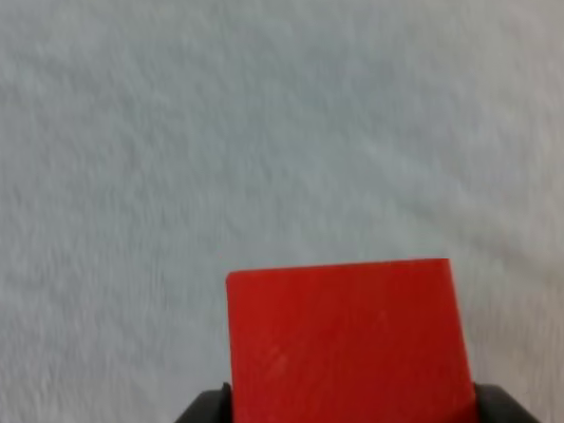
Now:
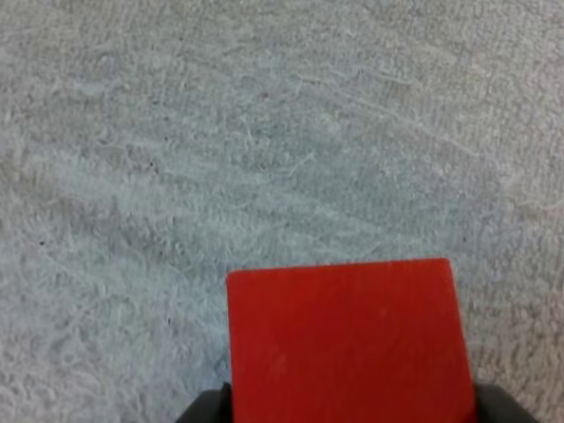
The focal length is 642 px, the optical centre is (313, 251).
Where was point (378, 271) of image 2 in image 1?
moved
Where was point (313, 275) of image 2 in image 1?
moved
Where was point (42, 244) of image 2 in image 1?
out of view
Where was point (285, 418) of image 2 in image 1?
moved
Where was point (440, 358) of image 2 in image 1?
moved
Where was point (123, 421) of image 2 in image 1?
out of view
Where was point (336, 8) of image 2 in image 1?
out of view
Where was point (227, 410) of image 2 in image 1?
on the gripper
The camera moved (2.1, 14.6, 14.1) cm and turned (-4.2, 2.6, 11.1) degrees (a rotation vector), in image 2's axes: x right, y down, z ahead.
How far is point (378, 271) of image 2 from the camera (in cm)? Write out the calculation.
Same point in image 1: it moved, so can't triangulate
Depth by eye ≈ 11.8 cm
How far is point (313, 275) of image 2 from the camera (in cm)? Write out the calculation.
Same point in image 1: it moved, so can't triangulate
Depth by eye ≈ 11.8 cm
